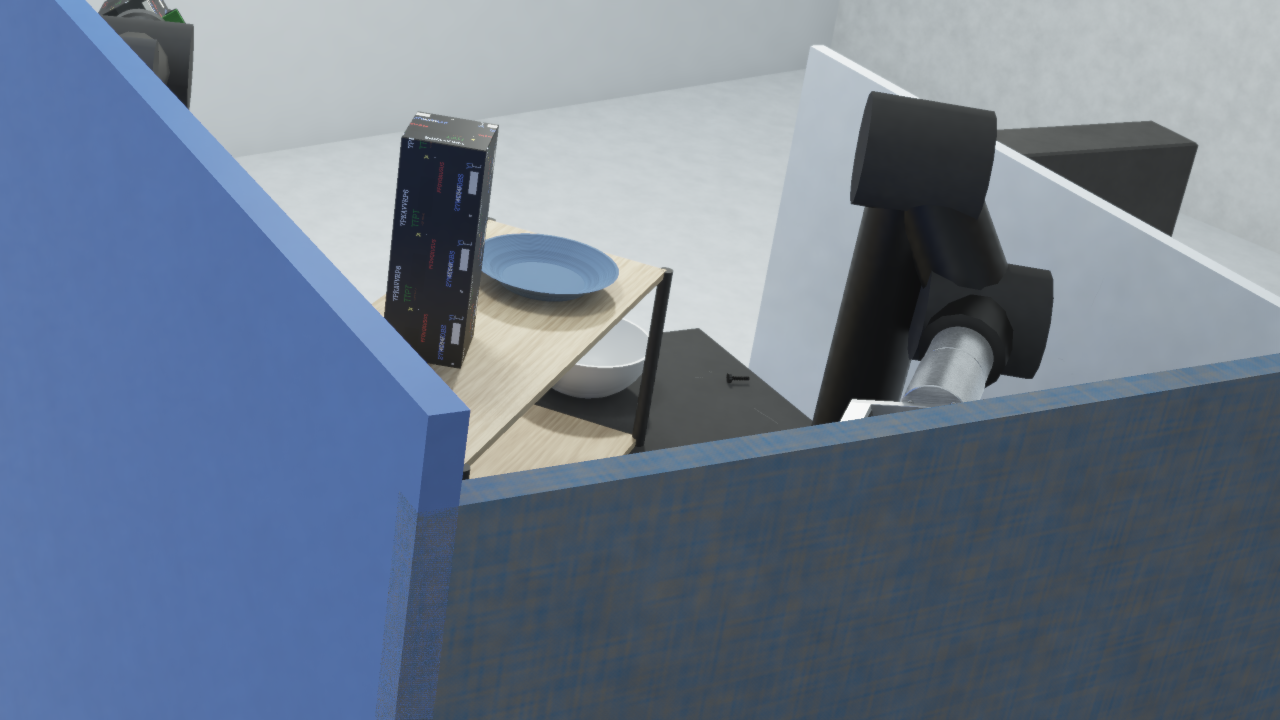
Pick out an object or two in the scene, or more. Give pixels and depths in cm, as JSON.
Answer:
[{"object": "plate", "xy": [547, 266], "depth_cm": 193.4}]

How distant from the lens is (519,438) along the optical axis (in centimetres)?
202.7

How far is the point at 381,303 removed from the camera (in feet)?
5.919

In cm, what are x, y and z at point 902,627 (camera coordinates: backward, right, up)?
(-102.8, 14.4, -14.7)

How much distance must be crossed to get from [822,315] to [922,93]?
3742 millimetres

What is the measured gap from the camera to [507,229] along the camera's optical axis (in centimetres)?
201.9

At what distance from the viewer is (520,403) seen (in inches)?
65.37

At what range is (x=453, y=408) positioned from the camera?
0.806m

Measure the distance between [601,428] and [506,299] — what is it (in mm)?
274

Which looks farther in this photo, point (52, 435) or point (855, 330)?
point (855, 330)

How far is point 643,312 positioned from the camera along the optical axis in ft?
13.694

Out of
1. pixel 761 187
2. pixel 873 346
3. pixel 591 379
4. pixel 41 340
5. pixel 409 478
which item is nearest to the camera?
pixel 409 478

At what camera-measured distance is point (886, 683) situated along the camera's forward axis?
1.044m

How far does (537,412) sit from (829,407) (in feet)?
1.537

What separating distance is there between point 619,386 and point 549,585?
1.249 metres

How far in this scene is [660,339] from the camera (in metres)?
2.013

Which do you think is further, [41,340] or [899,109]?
[899,109]

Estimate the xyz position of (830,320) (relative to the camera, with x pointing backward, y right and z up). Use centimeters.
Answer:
(-230.4, 23.5, 4.9)
